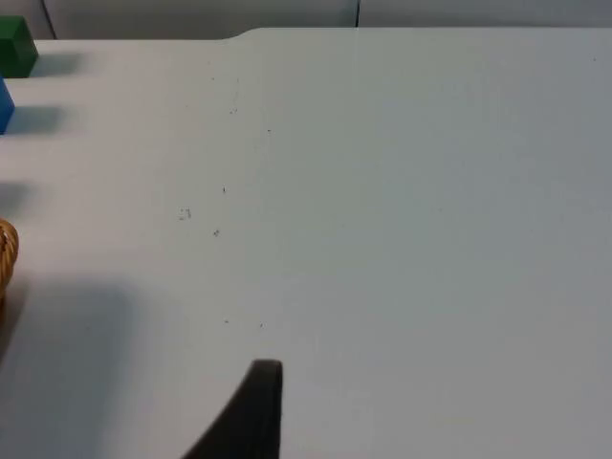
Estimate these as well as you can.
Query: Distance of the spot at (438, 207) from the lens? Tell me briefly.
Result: The depth is 534 mm.
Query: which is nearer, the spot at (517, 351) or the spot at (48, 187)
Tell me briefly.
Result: The nearer one is the spot at (517, 351).
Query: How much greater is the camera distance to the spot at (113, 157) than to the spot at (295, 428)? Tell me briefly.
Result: Around 186 mm deeper.
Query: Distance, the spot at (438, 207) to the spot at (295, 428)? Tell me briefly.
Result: About 248 mm.
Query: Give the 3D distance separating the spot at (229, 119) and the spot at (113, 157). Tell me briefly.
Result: That's roughly 127 mm.
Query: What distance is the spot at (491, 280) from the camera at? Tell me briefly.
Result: Estimated at 478 mm.
